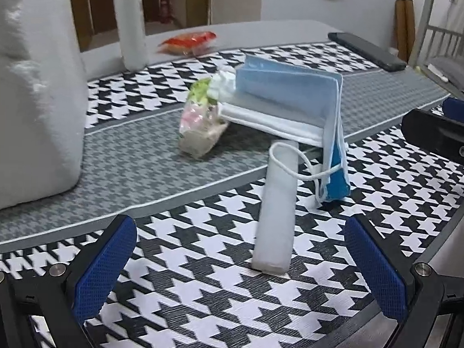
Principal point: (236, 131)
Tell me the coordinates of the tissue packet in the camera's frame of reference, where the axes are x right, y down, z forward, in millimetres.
[-29, -14, 188]
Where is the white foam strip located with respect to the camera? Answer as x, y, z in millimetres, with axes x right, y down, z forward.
[21, 46, 146]
